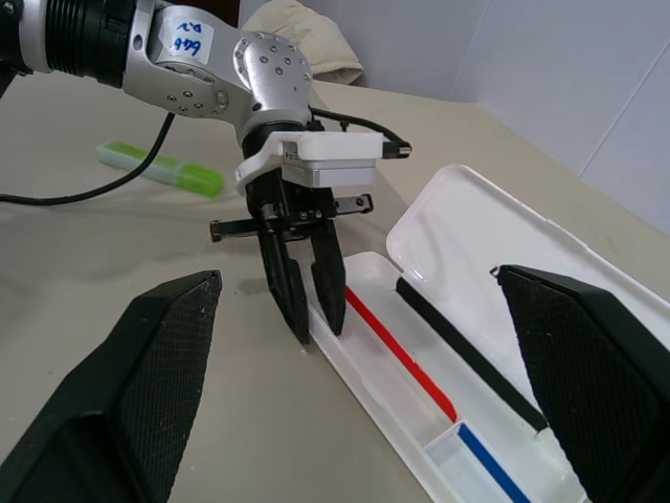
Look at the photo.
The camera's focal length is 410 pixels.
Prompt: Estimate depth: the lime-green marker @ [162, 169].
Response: about 14.5 in

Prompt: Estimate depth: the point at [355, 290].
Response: about 12.4 in

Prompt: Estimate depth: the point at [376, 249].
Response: about 14.3 in

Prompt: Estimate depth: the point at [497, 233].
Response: about 11.2 in

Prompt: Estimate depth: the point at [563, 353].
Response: about 3.0 in

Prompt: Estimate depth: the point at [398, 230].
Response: about 13.7 in

